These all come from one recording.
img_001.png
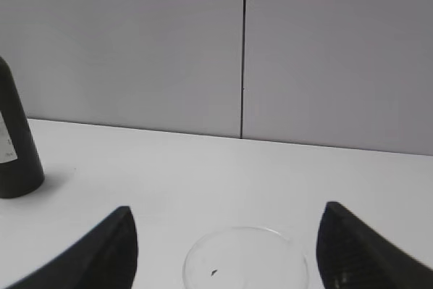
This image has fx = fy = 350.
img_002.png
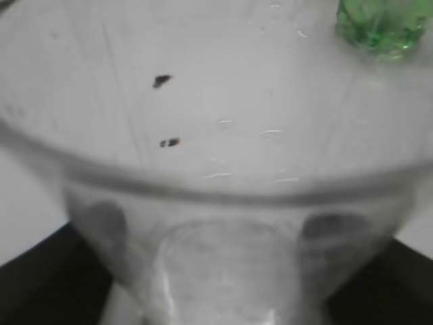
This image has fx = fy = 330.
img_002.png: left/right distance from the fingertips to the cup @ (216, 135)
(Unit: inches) Right by 0.1 in.
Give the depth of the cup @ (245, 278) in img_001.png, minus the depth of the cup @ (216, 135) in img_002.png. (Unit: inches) 5.3 in.
